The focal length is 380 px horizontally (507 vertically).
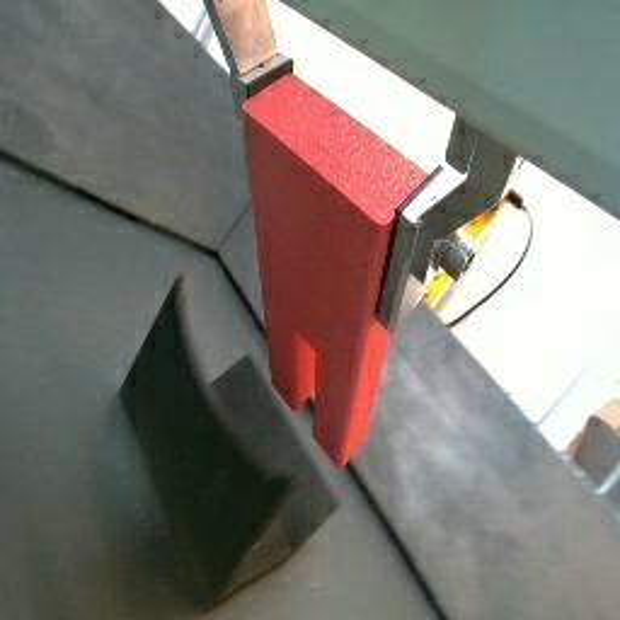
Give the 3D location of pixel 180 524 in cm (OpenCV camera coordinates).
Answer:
(-6.7, 8.7, 20.7)

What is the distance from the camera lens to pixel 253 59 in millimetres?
133

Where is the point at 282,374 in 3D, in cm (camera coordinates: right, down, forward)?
(-1.2, 2.7, 22.3)

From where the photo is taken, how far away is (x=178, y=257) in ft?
1.487

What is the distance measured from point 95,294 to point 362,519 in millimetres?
276

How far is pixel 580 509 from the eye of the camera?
1.266 ft

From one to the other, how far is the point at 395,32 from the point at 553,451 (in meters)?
0.456

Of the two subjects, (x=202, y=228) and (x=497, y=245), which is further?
(x=497, y=245)

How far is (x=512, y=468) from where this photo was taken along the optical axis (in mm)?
403

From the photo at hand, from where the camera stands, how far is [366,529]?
0.349 meters

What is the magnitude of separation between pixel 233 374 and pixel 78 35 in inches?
11.89

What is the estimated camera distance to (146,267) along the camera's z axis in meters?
0.383

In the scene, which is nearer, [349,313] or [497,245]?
[349,313]

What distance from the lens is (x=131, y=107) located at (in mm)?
421

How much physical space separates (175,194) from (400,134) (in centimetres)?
42.2

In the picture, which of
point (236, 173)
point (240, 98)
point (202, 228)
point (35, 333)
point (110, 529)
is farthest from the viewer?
point (236, 173)

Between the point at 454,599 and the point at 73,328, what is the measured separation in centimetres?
35.7

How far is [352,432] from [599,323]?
1.452 feet

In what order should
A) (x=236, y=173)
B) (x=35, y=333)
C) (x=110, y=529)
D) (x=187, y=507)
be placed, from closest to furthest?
(x=110, y=529)
(x=187, y=507)
(x=35, y=333)
(x=236, y=173)

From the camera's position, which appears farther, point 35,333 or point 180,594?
point 35,333

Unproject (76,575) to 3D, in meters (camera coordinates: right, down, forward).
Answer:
(-0.098, 0.085, 0.162)

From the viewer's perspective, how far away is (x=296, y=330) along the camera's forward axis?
0.598 ft

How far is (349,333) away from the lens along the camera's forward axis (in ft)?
0.495
